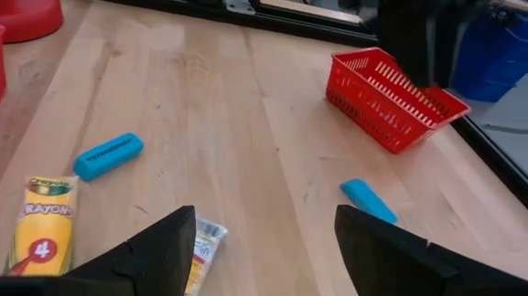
Which side edge, left or right, could the light-blue eraser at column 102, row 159 reach with the shorter sideways trip?
left
Suppose a sheet of paper hides the photo's left half. Would most of the yellow packet at column 40, row 251 be hidden?
yes
To place a caption next to the light-blue eraser outside the gap between the light-blue eraser and the gripper, should it sit to the left or right of the light-blue eraser?
left
To centre the yellow packet at column 40, row 251, which direction would be productive to pan, left or right?
left
